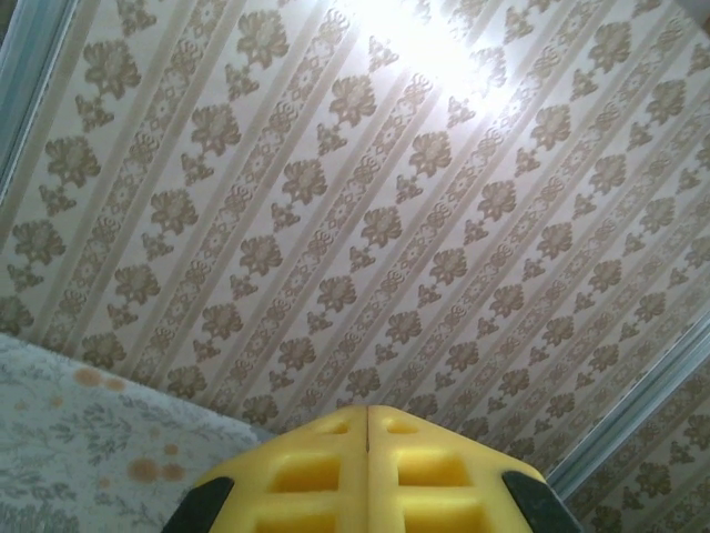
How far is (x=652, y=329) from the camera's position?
0.87 m

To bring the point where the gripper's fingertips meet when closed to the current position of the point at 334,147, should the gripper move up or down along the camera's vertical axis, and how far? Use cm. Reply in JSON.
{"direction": "up", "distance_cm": 20.9}

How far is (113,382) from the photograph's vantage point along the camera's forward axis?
2.240ft

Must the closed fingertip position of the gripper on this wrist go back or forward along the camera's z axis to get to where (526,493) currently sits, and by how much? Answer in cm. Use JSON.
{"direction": "back", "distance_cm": 3.5}

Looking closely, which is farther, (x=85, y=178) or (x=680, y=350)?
(x=680, y=350)

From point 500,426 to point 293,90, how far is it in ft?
2.53

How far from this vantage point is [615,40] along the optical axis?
62.9 cm

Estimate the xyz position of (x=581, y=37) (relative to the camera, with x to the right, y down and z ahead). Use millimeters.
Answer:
(323, -333, 620)

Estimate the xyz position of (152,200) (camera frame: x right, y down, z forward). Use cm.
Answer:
(-29.7, -9.6, 61.8)

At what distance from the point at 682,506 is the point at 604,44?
817 mm

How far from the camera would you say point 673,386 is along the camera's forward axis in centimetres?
88.0

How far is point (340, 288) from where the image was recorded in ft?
2.37

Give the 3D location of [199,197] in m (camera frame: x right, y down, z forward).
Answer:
(-0.232, -0.102, 0.627)

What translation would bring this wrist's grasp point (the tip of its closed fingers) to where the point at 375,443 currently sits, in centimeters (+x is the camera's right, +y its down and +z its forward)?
(0.1, -0.5, -2.1)

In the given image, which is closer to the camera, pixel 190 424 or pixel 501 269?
pixel 190 424

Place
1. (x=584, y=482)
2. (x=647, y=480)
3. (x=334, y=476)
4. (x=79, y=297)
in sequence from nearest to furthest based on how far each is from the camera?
(x=334, y=476) → (x=79, y=297) → (x=647, y=480) → (x=584, y=482)

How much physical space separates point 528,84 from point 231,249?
51.0 centimetres

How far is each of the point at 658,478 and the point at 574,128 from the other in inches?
27.52

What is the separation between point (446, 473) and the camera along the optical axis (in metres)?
0.07

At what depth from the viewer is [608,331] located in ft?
2.80

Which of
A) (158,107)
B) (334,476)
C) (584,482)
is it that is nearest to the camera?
(334,476)

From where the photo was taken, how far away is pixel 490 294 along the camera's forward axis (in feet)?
2.54

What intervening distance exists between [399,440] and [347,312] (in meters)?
0.67

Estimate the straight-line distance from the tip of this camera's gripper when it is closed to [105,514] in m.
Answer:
0.58

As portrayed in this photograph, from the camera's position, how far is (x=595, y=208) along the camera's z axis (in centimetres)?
73.7

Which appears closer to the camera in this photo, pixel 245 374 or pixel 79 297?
pixel 79 297

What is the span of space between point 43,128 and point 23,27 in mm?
122
